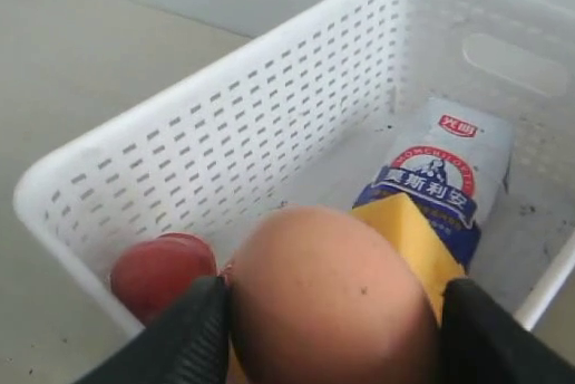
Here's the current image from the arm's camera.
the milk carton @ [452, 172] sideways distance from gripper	Right by 5.1 cm
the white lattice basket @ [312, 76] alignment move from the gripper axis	Left by 0.7 cm; up by 2.1 cm
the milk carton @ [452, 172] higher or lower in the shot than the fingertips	Higher
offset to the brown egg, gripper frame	Right by 0.1 cm; up by 1.3 cm; back by 1.8 cm
